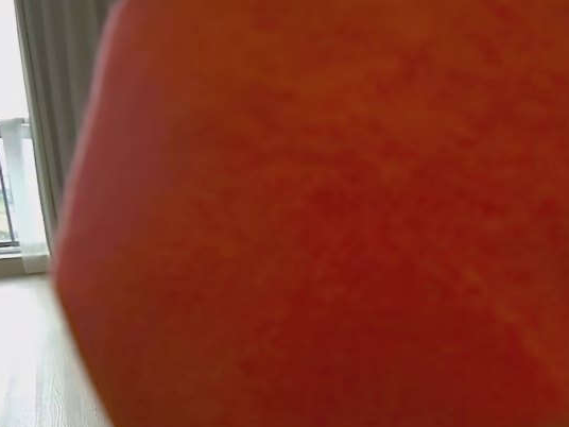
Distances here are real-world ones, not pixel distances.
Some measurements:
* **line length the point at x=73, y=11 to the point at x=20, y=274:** 5.1 ft
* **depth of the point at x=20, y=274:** 11.2 ft
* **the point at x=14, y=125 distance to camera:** 11.4 ft
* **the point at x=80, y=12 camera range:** 11.2 ft
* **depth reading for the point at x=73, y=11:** 11.2 ft
